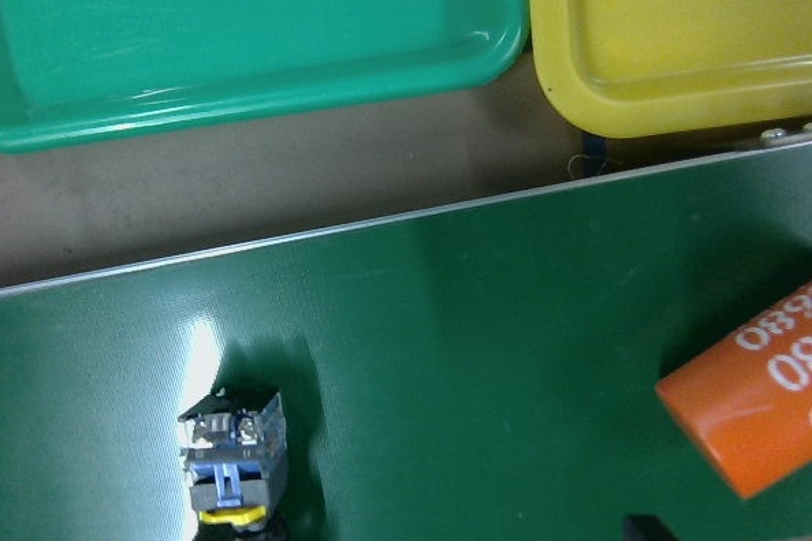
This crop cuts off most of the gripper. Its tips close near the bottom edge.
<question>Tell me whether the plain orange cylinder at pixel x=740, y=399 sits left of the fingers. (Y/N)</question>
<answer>N.</answer>
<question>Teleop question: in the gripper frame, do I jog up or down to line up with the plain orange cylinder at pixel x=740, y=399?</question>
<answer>Up.</answer>
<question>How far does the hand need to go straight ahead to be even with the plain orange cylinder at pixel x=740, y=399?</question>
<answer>0.042 m.</answer>
